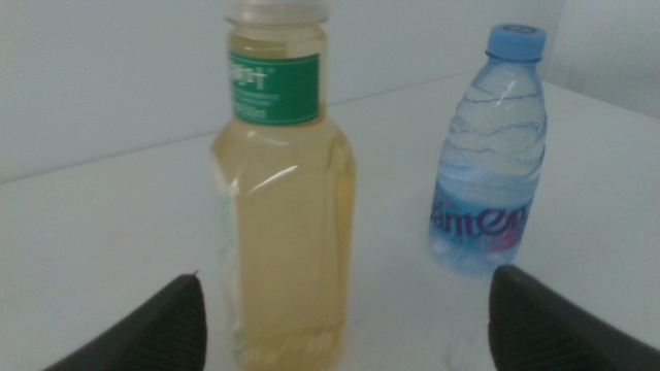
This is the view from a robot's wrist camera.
Operator check: the bottle at x=493, y=147 left or right of TCP?
A: right
B: left

A: right

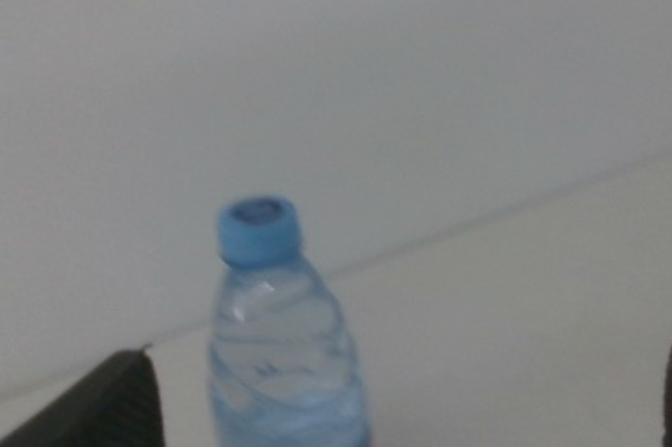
Operator check: the bottle left or right of TCP?
A: right
B: left

B: left

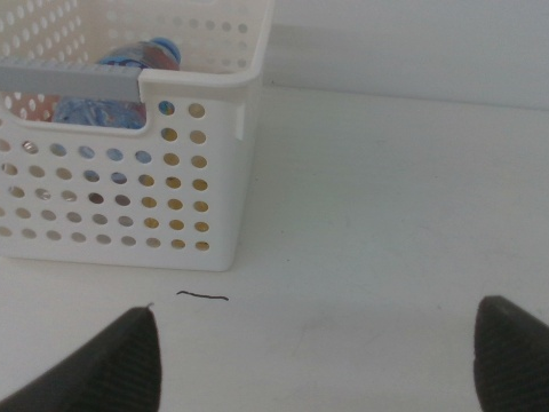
Operator check: the bottle left or right of TCP?
A: left
B: right

A: left

